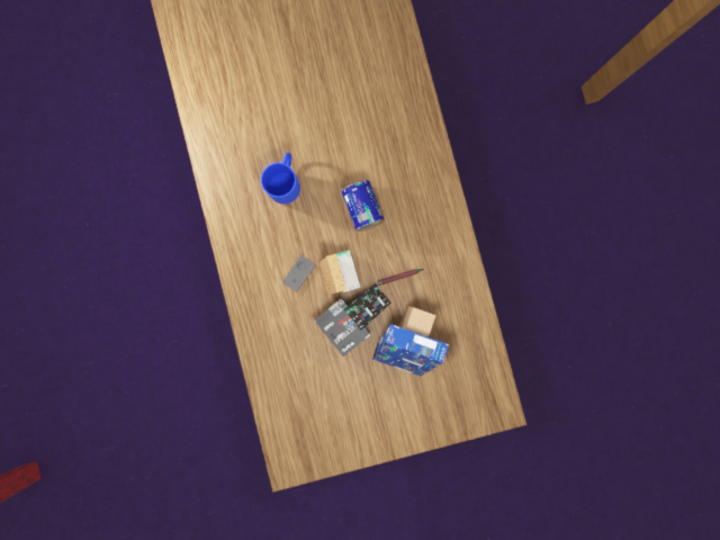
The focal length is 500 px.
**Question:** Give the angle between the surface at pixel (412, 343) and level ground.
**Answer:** approx. 17°

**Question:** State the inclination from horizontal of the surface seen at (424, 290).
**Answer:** approx. 0°

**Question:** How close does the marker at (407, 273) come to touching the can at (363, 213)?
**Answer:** approx. 5.0 in

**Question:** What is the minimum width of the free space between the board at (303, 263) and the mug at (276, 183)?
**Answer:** approx. 5.2 in

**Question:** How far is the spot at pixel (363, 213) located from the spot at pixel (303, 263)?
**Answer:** approx. 8.0 in

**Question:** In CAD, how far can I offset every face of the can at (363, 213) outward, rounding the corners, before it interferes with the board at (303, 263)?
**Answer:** approx. 5.2 in

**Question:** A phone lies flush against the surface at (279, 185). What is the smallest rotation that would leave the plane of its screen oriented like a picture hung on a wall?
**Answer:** approx. 90°

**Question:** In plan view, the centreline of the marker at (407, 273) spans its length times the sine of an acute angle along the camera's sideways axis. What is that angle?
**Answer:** approx. 73°

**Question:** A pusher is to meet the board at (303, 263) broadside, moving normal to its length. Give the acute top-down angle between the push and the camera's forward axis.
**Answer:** approx. 55°

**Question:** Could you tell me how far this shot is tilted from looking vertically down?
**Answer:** approx. 3°

